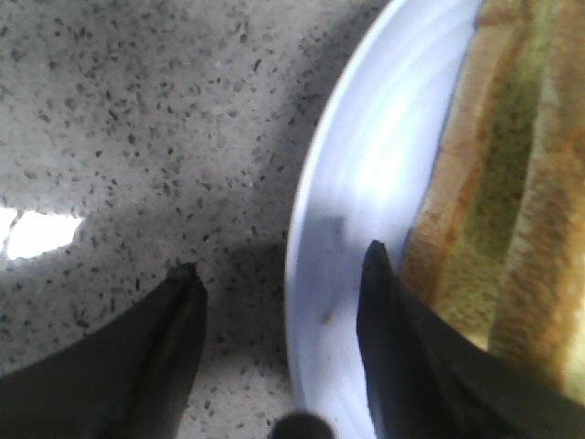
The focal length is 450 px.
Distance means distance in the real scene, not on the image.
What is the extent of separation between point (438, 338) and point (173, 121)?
0.089 metres

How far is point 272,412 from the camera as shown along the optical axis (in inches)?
5.70

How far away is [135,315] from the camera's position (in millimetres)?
88

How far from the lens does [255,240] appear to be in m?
0.138

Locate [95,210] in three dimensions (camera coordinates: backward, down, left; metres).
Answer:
(-0.124, 0.003, 0.054)

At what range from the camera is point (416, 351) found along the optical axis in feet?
0.281

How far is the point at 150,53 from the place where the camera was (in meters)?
0.125

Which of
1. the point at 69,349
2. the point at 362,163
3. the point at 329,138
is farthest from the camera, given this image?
the point at 362,163

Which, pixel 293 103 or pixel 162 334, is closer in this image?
pixel 162 334

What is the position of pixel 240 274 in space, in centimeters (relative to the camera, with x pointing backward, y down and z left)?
(-13.8, 2.3, 1.6)

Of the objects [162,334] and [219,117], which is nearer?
[162,334]

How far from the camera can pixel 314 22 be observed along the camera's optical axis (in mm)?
139

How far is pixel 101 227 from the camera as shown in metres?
0.125

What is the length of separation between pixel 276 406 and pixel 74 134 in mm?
102

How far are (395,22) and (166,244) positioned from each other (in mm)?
87

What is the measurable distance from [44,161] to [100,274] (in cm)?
3.4

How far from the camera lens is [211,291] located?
0.443ft
